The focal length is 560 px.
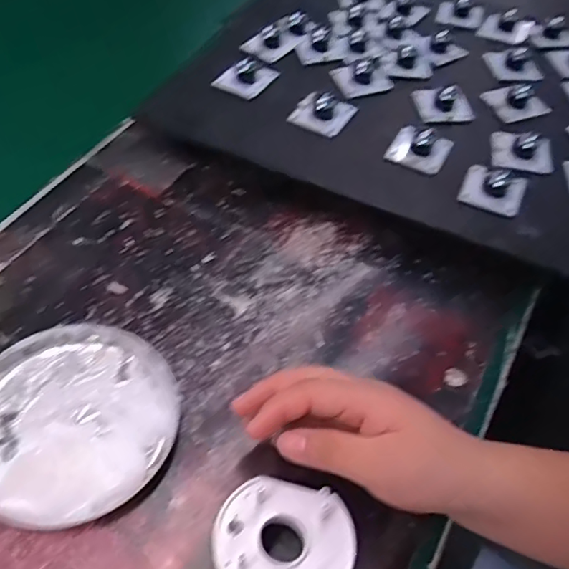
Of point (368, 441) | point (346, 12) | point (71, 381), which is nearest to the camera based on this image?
point (368, 441)

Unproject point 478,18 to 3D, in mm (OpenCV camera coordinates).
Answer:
(205, -280, 628)

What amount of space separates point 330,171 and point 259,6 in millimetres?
303

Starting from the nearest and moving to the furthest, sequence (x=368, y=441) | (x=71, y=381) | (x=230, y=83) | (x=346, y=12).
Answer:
(x=368, y=441), (x=71, y=381), (x=230, y=83), (x=346, y=12)

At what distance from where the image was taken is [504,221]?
443 millimetres

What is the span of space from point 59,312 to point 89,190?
12.7 cm

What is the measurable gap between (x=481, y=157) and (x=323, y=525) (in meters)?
0.341

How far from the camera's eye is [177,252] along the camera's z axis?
1.425 feet

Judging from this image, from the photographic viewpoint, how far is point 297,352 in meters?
0.386

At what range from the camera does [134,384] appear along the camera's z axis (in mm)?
352

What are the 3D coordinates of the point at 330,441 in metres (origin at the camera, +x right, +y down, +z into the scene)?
(0.023, 0.079, 0.277)

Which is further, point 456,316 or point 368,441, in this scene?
point 456,316

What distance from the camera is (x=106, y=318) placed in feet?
1.276

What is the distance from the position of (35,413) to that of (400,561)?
9.23 inches

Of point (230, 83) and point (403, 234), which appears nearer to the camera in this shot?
point (403, 234)

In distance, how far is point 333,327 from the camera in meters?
0.398

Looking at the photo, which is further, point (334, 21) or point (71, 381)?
point (334, 21)

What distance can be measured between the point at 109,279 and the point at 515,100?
38.8cm

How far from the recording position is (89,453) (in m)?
0.304

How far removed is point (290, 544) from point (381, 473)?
76 mm

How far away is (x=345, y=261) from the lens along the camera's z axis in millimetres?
444

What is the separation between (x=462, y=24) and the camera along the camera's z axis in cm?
63.5

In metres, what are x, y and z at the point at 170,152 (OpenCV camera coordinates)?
(-0.102, -0.117, 0.504)
